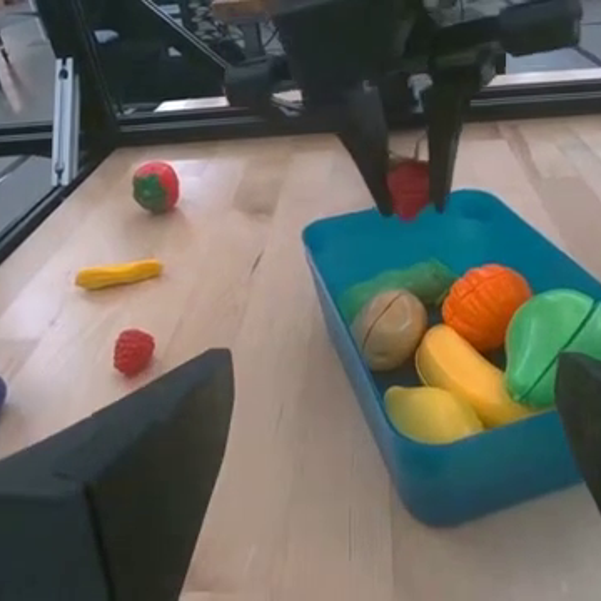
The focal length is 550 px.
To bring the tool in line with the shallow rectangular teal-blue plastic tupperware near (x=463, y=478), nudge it right.
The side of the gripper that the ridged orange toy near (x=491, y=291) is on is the right.
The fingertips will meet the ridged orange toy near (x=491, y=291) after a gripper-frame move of 0.072 m to the right, 0.048 m down and 0.192 m forward.
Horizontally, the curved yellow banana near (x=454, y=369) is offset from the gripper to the right.
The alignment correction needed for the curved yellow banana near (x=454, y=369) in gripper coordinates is 0.046 m to the right and 0.077 m down.
